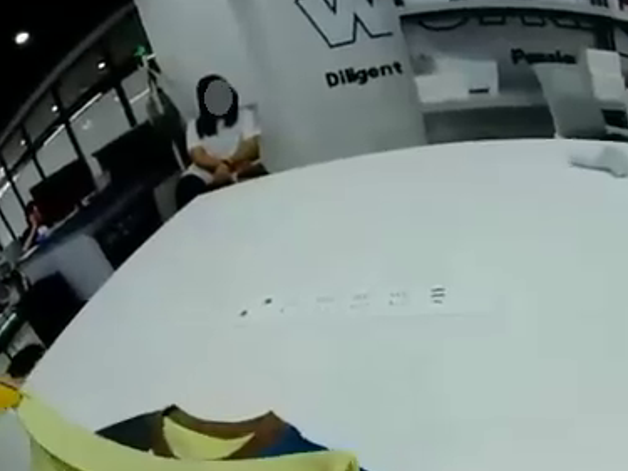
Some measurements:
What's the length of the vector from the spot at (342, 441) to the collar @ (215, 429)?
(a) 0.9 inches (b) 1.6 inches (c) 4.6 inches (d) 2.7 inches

c

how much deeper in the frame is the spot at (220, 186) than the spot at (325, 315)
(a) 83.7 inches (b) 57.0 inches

b

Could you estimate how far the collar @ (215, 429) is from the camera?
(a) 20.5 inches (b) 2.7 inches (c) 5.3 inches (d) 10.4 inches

d

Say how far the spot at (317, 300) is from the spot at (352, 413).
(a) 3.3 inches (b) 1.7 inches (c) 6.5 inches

c

